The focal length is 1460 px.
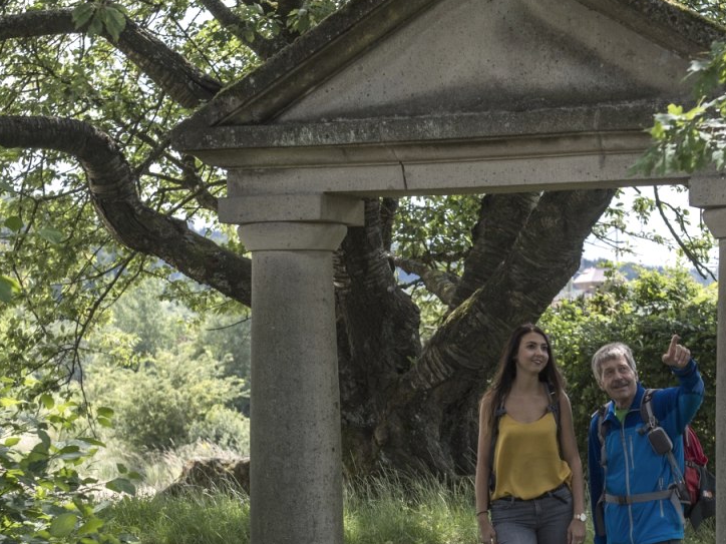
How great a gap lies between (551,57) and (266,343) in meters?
1.64

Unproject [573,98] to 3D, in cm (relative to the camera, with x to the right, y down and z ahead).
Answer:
(79, -65, 549)

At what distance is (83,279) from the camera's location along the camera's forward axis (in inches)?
487

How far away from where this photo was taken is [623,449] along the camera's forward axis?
5909 mm

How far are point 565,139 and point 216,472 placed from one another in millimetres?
6524

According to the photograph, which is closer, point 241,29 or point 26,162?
point 241,29

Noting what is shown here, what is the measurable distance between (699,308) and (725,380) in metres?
4.60

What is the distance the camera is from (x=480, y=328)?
9315 millimetres

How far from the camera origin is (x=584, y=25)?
549 centimetres

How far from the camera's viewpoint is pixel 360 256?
997 centimetres

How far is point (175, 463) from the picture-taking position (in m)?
17.1

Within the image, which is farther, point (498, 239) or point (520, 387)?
point (498, 239)

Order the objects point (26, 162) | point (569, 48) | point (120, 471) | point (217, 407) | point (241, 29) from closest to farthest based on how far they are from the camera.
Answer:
point (120, 471) → point (569, 48) → point (241, 29) → point (26, 162) → point (217, 407)

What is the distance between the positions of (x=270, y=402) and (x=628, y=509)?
1.52 m

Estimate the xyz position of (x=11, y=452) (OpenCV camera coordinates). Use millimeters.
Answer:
(-1168, 601, 4889)

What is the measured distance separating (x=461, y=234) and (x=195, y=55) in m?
2.98

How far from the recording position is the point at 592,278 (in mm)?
70723

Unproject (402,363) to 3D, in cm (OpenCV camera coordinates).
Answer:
(28, 64, 1029)

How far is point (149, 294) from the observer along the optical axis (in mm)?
45538

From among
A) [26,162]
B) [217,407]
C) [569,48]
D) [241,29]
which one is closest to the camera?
[569,48]

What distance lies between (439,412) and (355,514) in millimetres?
1814

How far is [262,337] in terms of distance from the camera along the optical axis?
6026mm

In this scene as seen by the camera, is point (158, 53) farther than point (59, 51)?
No
